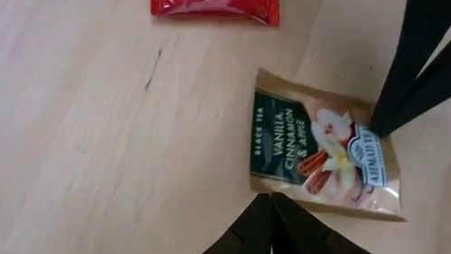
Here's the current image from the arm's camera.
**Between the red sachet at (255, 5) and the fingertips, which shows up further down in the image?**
the fingertips

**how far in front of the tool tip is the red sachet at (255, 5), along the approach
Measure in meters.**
0.069 meters

